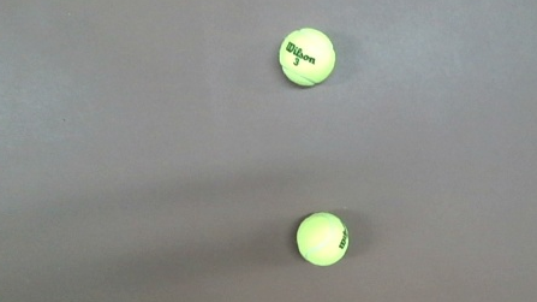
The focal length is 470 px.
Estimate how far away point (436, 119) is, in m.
0.616
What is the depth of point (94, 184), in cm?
63.6
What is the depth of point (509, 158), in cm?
62.3
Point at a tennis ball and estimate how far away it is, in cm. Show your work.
Location: (305, 54)
Endpoints: (296, 30), (317, 82)
Size in the image = √((317 - 296)² + (82 - 30)²) = 56 px
Real size ≈ 6.7 cm
Depth = focal length · real size / size in the image = 470 · 6.7 / 56 = 56.2 cm
